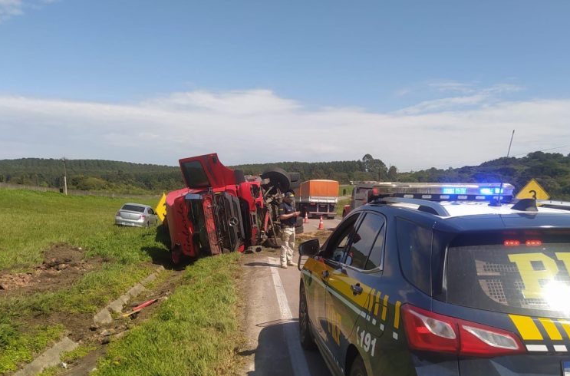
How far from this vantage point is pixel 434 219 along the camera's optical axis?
276cm

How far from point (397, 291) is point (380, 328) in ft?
0.85

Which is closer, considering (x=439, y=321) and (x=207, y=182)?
(x=439, y=321)

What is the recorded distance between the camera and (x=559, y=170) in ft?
44.9

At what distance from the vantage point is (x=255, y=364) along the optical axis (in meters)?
5.12

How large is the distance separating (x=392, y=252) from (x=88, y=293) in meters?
7.09

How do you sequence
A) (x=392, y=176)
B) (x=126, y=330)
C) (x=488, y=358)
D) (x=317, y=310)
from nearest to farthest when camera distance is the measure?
1. (x=488, y=358)
2. (x=317, y=310)
3. (x=126, y=330)
4. (x=392, y=176)

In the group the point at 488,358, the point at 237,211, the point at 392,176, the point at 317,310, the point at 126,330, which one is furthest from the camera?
the point at 392,176

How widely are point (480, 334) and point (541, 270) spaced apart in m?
0.51

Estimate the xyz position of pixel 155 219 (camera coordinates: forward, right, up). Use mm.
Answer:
(27055, -7729, -1901)

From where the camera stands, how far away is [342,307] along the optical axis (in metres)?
3.63

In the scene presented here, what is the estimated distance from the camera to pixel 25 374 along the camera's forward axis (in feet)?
17.3

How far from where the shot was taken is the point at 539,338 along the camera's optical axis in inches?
88.3

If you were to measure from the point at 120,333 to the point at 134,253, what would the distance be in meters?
6.23

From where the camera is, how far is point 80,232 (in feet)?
57.1

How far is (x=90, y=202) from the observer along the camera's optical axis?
5478 centimetres

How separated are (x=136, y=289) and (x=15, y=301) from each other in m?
3.22

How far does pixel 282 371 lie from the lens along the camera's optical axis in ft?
16.1

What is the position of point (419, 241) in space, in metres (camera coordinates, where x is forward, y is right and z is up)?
(2.77, 0.81, -0.32)

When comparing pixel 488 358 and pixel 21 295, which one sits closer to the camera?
pixel 488 358

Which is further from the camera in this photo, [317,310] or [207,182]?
[207,182]

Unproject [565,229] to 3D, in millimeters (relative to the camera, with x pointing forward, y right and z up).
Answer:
(2537, 1536, -229)

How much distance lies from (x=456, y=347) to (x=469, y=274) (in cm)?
40
